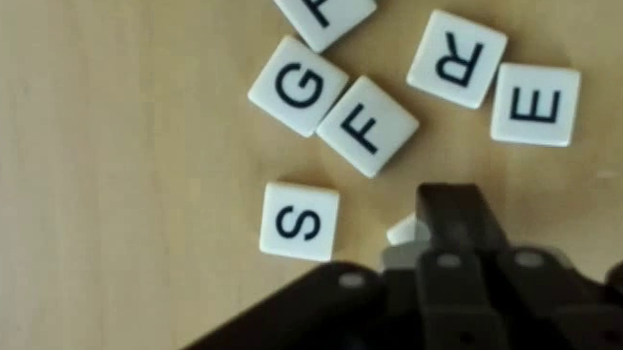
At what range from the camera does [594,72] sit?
165 millimetres

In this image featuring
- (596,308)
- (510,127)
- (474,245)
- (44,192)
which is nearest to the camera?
(596,308)

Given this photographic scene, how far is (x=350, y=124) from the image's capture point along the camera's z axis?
0.559ft

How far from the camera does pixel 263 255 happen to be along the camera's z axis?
185mm

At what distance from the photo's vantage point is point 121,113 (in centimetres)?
18.0

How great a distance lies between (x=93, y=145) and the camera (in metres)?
0.183

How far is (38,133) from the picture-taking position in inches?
7.25

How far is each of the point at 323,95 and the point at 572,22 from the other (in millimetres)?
61

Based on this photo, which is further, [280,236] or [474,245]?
[280,236]

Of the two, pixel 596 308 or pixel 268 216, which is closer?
pixel 596 308

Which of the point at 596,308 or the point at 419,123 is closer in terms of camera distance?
the point at 596,308

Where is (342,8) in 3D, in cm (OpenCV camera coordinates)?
(0.7, -3.9, 16.3)

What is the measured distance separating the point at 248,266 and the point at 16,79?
0.077 metres

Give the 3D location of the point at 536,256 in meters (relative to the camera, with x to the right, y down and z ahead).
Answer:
(0.041, 0.015, 0.129)

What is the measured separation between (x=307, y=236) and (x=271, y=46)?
49 millimetres

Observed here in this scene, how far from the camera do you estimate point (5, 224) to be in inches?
7.54

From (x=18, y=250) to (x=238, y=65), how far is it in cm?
8.0

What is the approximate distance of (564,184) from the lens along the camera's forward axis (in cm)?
17.2

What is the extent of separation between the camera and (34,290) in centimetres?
19.5

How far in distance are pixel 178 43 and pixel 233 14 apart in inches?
0.62

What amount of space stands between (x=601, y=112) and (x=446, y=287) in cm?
7.5

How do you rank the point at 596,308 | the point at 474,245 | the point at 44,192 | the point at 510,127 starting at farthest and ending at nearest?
the point at 44,192
the point at 510,127
the point at 474,245
the point at 596,308

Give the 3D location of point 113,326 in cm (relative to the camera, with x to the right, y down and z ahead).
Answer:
(-5.4, 4.1, 19.5)
